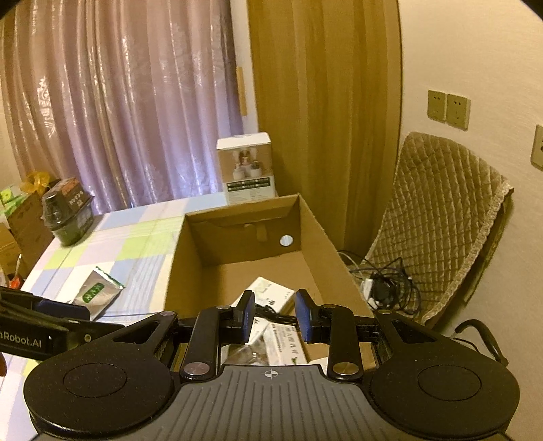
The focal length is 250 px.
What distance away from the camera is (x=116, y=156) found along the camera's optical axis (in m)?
1.33

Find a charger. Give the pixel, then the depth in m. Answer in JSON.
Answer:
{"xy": [380, 288], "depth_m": 0.740}

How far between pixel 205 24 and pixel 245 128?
72.1 centimetres

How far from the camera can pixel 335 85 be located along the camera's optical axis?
64.3 centimetres

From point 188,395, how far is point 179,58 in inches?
62.26

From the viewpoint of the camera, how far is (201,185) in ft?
5.25

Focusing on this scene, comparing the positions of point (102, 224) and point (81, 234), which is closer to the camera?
point (81, 234)

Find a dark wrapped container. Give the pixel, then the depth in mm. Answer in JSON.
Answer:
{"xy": [68, 214], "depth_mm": 559}

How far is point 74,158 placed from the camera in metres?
1.26

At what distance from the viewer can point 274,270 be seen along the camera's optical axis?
474mm

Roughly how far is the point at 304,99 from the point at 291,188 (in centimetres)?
28.8

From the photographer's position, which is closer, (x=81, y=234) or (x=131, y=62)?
(x=81, y=234)

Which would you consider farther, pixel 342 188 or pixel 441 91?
pixel 342 188

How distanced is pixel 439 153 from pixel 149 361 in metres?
0.73

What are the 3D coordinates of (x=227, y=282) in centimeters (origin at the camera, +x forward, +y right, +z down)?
(45.6, -7.7, 8.5)

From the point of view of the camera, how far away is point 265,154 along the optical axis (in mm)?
581

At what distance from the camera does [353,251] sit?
101.4cm

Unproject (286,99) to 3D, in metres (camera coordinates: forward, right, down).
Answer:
(0.650, 0.048, -0.388)

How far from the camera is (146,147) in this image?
1376 mm
